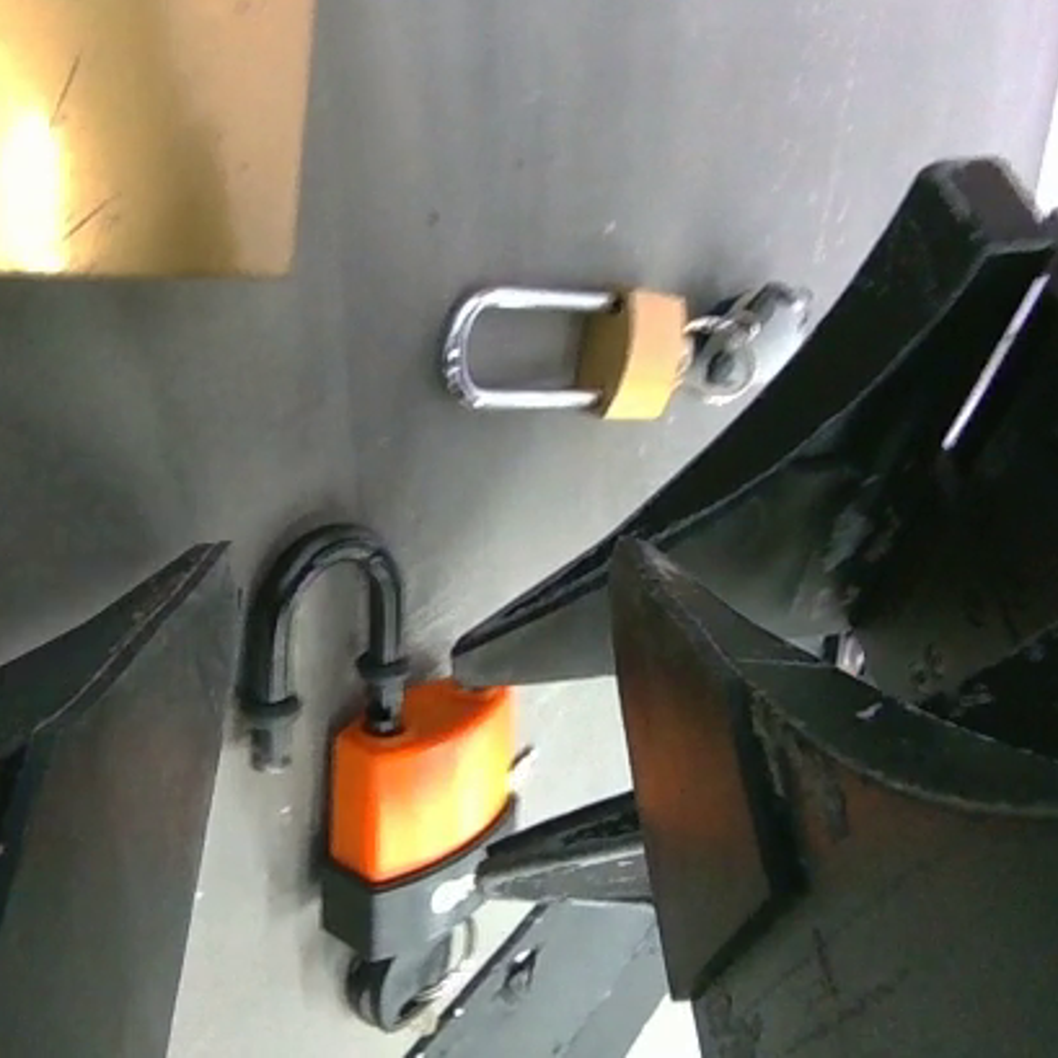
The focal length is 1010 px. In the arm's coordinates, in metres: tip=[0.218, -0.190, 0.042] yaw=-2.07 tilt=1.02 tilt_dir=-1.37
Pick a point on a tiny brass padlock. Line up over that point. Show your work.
Tiny brass padlock: at (622, 347)
Where the gripper would land: (281, 523)
Error right in the image ≈ 0.093 m
Error up in the image ≈ 0.015 m
Image right, in the arm's axes = (cos(yaw), sin(yaw)) = (cos(-2.07), sin(-2.07)) = (-0.479, -0.878)
Image up, in the arm's axes = (-sin(yaw), cos(yaw)) = (0.878, -0.479)
Move = error right × image right + error up × image up = 0.093 × (-0.479, -0.878) + 0.015 × (0.878, -0.479) = (-0.031, -0.089) m
Target = tip + move = (0.218, -0.190) + (-0.031, -0.089) = (0.187, -0.279) m
Distance to move = √((-0.031)² + (-0.089)²) = 0.094 m
Lined up before moving (within 0.02 m)? 0.094 ≥ 0.02, so no
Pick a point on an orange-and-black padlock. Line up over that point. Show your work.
Orange-and-black padlock: at (415, 782)
Where the gripper would land: (281, 523)
Error right in the image ≈ 0.016 m
Error up in the image ≈ -0.053 m
Image right, in the arm's axes = (cos(yaw), sin(yaw)) = (cos(-2.07), sin(-2.07)) = (-0.479, -0.878)
Image up, in the arm's axes = (-sin(yaw), cos(yaw)) = (0.878, -0.479)
Move = error right × image right + error up × image up = 0.016 × (-0.479, -0.878) + (-0.053) × (0.878, -0.479) = (-0.054, 0.011) m
Target = tip + move = (0.218, -0.190) + (-0.054, 0.011) = (0.164, -0.179) m
Distance to move = √((-0.054)² + 0.011²) = 0.055 m
Lined up before moving (within 0.02 m)? 0.055 ≥ 0.02, so no
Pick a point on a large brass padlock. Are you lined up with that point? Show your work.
Large brass padlock: at (1, 50)
Where the gripper would land: (281, 523)
Error right in the image ≈ -0.053 m
Error up in the image ≈ 0.069 m
Image right, in the arm's axes = (cos(yaw), sin(yaw)) = (cos(-2.07), sin(-2.07)) = (-0.479, -0.878)
Image up, in the arm's axes = (-sin(yaw), cos(yaw)) = (0.878, -0.479)
Move = error right × image right + error up × image up = -0.053 × (-0.479, -0.878) + 0.069 × (0.878, -0.479) = (0.086, 0.013) m
Target = tip + move = (0.218, -0.190) + (0.086, 0.013) = (0.304, -0.177) m
Distance to move = √(0.086² + 0.013²) = 0.087 m
Lined up (within 0.02 m)? 0.087 ≥ 0.02, so no
